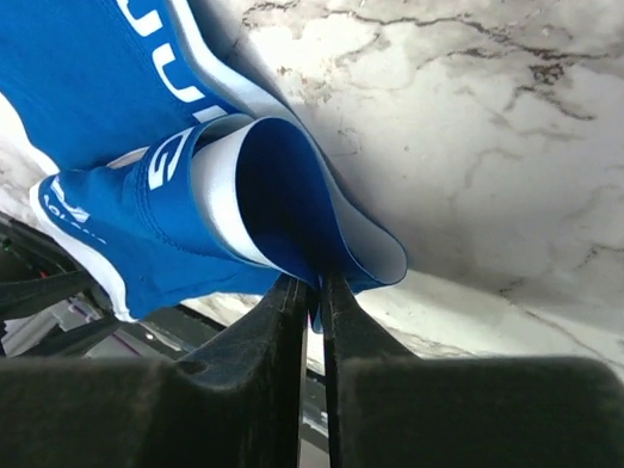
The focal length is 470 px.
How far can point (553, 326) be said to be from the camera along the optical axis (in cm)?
12.7

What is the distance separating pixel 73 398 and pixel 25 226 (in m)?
0.496

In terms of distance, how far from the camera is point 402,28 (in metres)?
0.091

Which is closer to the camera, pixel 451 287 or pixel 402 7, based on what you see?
pixel 402 7

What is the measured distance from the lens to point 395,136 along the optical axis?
11.2 centimetres

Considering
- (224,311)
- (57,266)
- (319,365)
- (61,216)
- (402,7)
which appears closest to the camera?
(402,7)

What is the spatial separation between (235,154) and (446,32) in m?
0.059

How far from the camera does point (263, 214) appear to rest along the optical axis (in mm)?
147

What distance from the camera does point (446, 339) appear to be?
0.163 metres

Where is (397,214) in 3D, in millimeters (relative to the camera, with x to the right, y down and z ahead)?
(24, -6, 132)

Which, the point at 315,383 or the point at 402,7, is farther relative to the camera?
the point at 315,383

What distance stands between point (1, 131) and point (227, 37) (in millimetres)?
241

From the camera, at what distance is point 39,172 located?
0.305 meters

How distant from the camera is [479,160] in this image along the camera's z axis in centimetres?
10.3

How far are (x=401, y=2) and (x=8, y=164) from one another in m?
0.338

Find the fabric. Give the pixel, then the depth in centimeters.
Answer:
(127,81), 15.7 centimeters

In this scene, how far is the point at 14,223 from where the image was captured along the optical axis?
1.547 feet

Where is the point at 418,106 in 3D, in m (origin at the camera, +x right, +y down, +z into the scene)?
(0.024, -0.028, 0.102)
